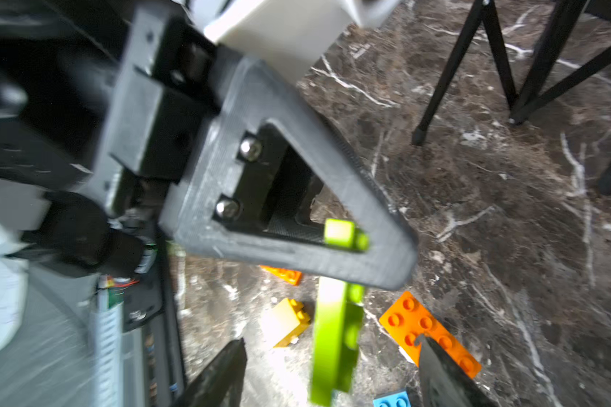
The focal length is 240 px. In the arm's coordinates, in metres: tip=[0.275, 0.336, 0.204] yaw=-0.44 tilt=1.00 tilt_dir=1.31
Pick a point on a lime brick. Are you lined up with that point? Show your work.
Lime brick: pixel (334, 338)
Where the gripper would land if lowered vertically: (328, 351)
Offset right in the image ≈ 0.005 m
Offset up in the image ≈ 0.003 m
Image right, in the arm's axes = (cos(yaw), sin(yaw)) = (cos(-0.44), sin(-0.44)) = (0.905, -0.426)
Image up, in the arm's axes = (-sin(yaw), cos(yaw)) = (0.426, 0.905)
Move = offset right × image right + offset up × image up = 0.005 × (0.905, -0.426) + 0.003 × (0.426, 0.905) = (0.006, 0.001) m
New position = tip + move = (0.275, 0.336) + (0.006, 0.001) = (0.281, 0.337) m
Distance to move = √(0.006² + 0.001²) = 0.006 m
Lined up (within 0.02 m)? 0.006 < 0.02, so yes
